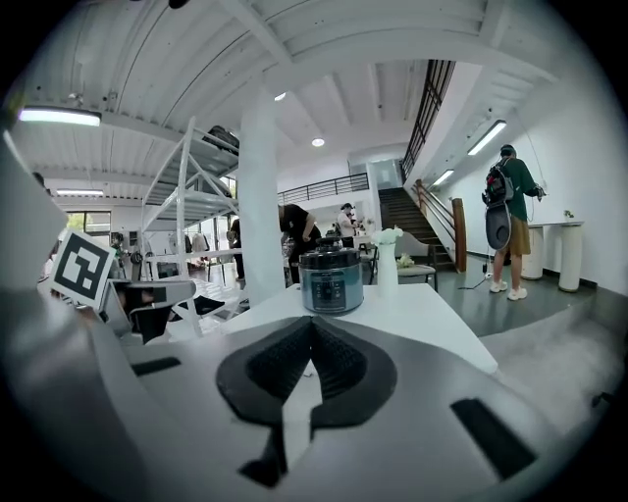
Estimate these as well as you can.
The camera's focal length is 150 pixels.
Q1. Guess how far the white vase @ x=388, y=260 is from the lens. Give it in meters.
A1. around 0.595 metres

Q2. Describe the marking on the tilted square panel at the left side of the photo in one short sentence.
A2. It has a black-and-white blocky square pattern, like a fiducial marker.

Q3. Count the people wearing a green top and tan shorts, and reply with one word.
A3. One

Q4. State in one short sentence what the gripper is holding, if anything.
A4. The gripper isn't holding anything.

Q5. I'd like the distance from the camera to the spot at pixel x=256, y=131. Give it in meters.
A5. around 1.003 metres

